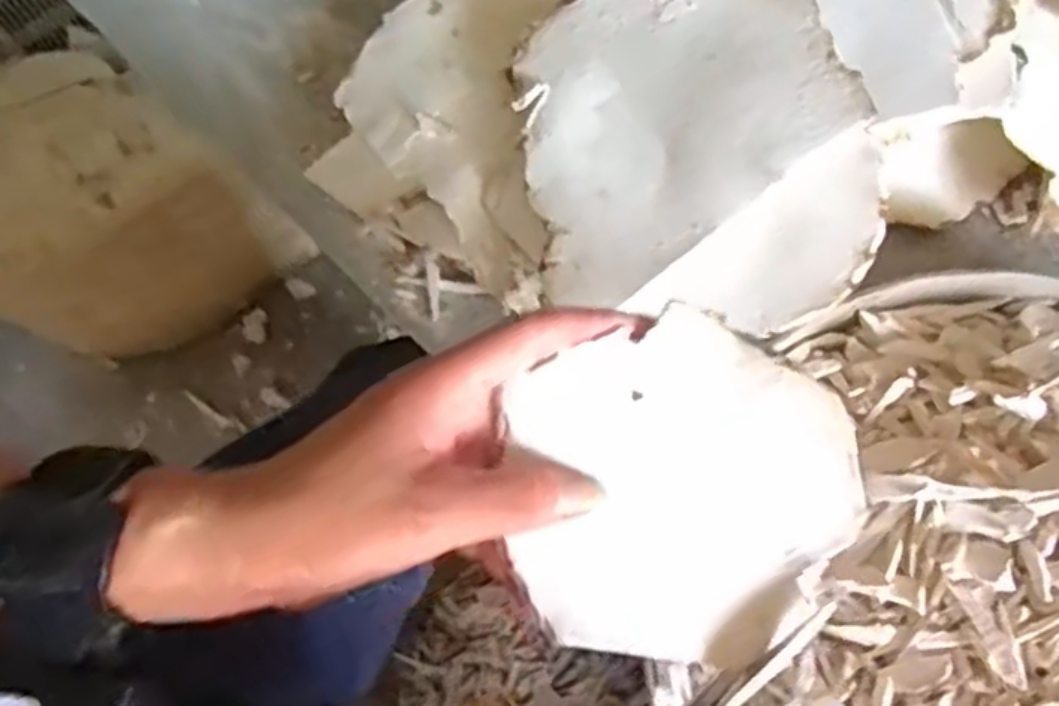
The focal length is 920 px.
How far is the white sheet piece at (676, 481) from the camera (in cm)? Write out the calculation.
Endpoints: (507, 438), (857, 438)
True size: about 11.9 cm
Apparent size = 857 - 507 = 350 px
Depth = focal length * true size / apparent size = 920 * 11.9 / 350 = 31.3 cm
